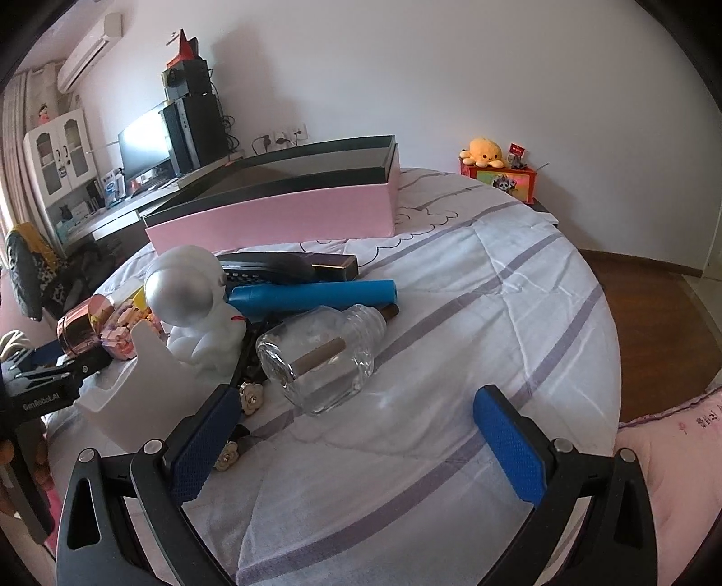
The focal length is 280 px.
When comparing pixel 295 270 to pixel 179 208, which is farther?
pixel 179 208

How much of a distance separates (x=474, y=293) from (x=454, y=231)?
80mm

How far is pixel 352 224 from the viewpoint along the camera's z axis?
216mm

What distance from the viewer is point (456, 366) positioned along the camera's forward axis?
0.114 meters

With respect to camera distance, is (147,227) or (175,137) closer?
(147,227)

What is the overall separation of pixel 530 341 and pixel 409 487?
0.291 ft

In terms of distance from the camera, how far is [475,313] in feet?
0.446

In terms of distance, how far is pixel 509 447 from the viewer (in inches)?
2.79

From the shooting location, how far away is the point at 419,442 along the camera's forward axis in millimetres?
91

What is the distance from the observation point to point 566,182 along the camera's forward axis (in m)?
1.023

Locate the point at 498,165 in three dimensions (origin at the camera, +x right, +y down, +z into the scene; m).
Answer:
(0.577, -0.579, 0.906)

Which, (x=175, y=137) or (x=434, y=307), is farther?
(x=175, y=137)

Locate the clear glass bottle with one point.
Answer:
(321, 356)

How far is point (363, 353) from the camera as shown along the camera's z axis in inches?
4.69

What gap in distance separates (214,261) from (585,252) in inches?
73.54

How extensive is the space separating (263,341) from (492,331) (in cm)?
10.8

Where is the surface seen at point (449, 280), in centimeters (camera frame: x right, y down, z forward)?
(5.7, -1.7, 16.0)

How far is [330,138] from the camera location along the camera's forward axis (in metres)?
1.127
